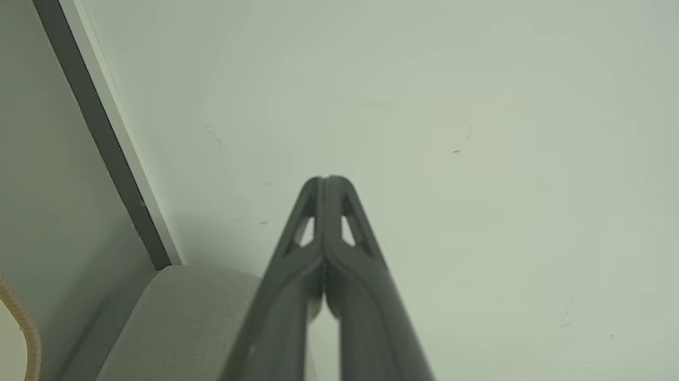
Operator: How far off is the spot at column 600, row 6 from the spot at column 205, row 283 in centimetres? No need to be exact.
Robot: 74
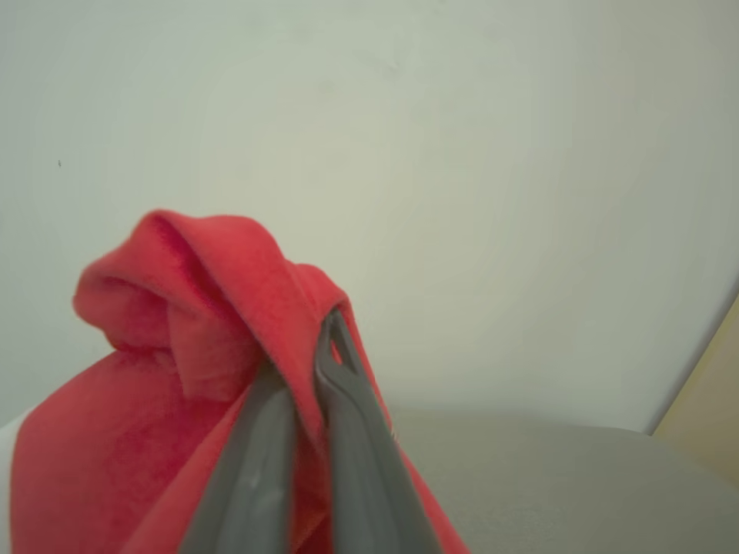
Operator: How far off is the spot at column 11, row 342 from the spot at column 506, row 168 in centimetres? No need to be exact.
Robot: 86
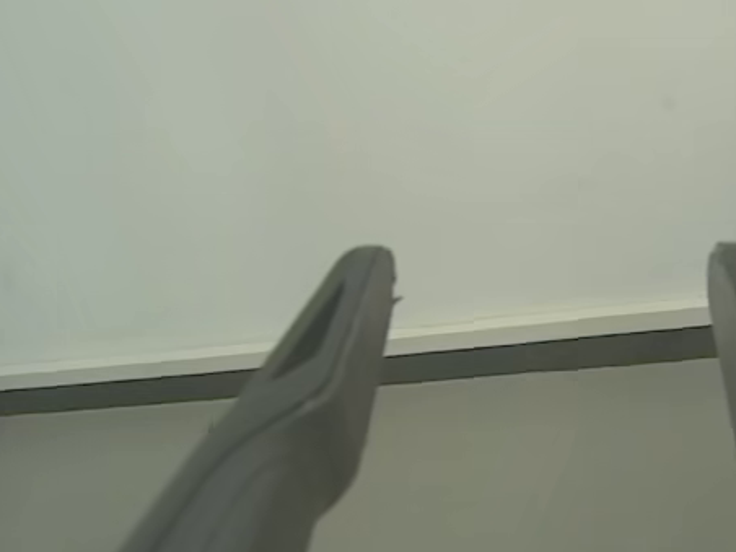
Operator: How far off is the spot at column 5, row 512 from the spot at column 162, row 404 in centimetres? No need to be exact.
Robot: 18
